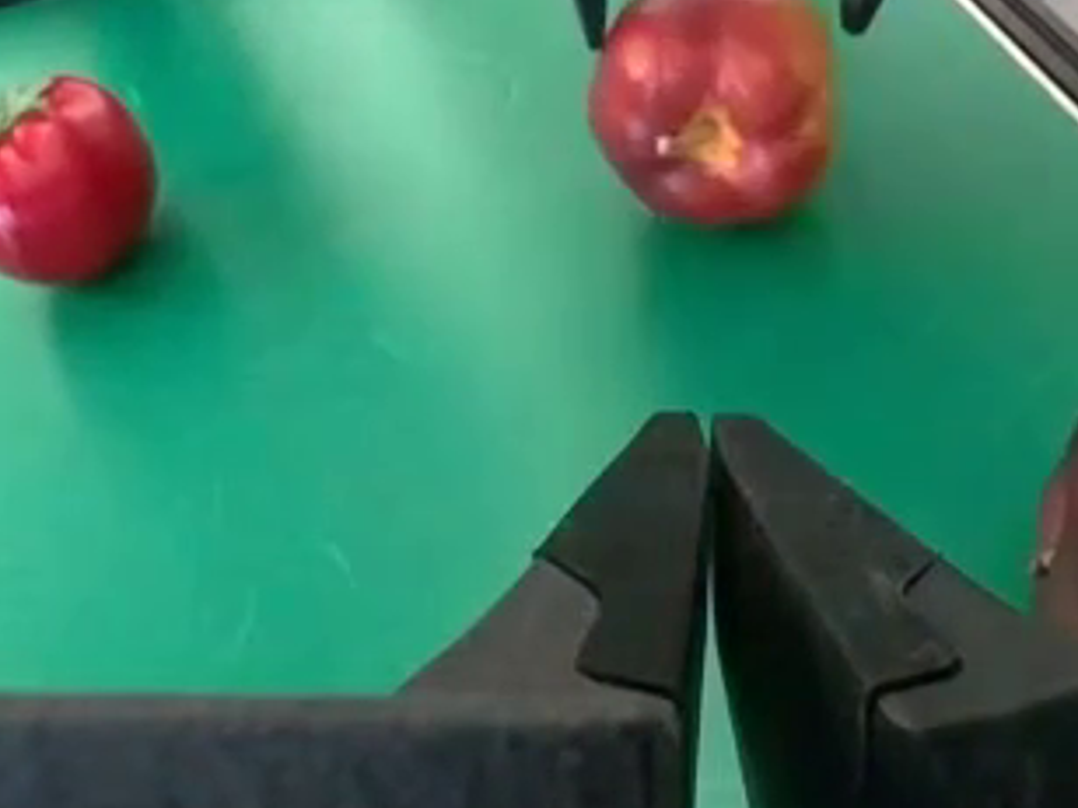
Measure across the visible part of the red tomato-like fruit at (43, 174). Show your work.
True size ≈ 6.3 cm
Opposite edges: (10, 100), (91, 279)
Size in pixels = sqrt((91 - 10)^2 + (279 - 100)^2) = 196 px
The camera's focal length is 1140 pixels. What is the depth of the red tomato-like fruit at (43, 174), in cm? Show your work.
Distance from the camera = focal length * true size / size in pixels = 1140 * 6.3 / 196 = 36.6 cm
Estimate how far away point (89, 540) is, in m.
0.320
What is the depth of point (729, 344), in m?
0.332
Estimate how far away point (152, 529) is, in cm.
31.9
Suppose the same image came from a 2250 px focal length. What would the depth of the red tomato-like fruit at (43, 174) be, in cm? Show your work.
Distance from the camera = focal length * true size / size in pixels = 2250 * 6.3 / 196 = 72.3 cm
